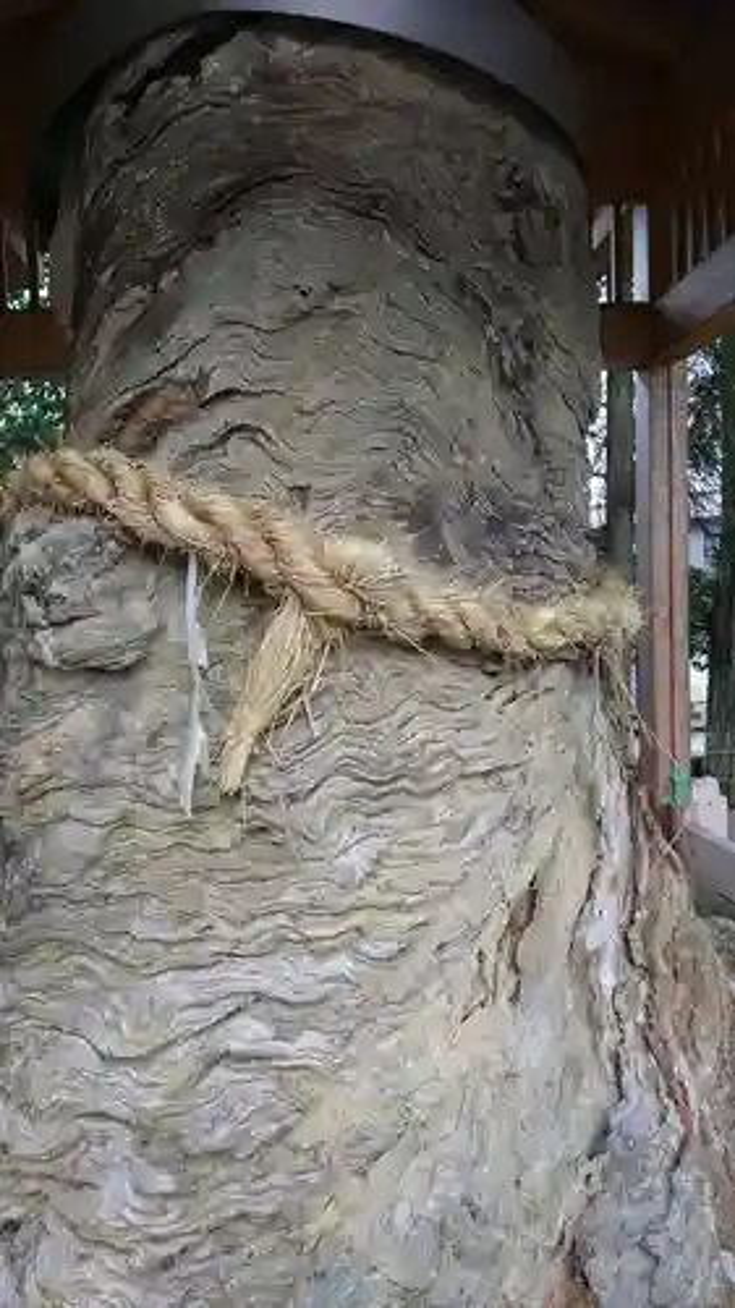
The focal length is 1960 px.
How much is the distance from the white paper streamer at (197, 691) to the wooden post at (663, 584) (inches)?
79.5 in
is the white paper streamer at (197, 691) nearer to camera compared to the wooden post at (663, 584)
yes
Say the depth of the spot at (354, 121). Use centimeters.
324.5 cm
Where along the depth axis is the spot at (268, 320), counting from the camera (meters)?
3.212 m
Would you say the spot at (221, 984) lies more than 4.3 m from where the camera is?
no
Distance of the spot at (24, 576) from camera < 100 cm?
no
